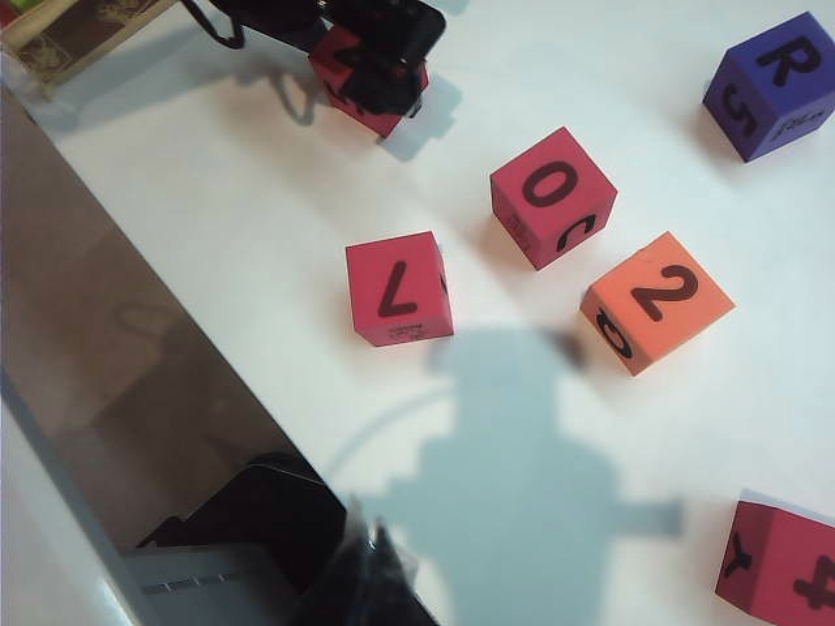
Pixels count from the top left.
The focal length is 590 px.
the orange cube near [655, 300] axial distance ahead of gripper	8 inches
the orange cube near [655, 300] left-right offset from the gripper axis	Right: 5 inches
